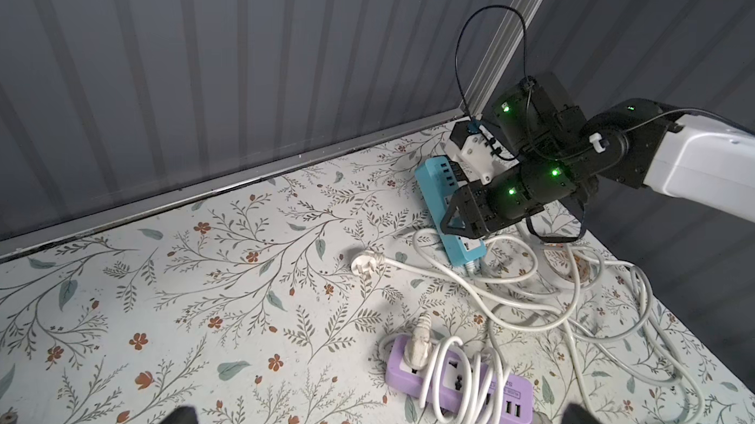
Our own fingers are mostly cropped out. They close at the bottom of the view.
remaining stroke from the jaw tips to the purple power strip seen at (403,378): 8.7 in
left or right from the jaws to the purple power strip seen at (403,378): Right
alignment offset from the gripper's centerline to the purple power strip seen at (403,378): 1.2 in to the right and 9.6 in down
